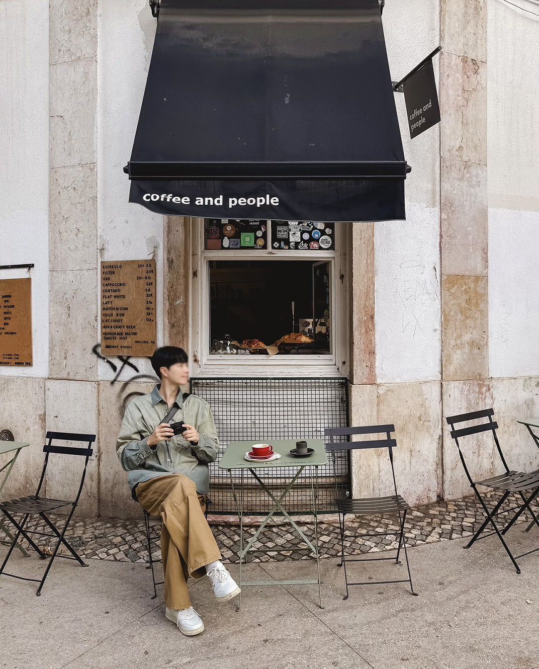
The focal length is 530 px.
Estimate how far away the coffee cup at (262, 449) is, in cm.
369.3
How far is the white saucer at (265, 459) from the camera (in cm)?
365.0
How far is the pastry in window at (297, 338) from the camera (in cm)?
569.1
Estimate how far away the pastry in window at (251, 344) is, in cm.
568.0
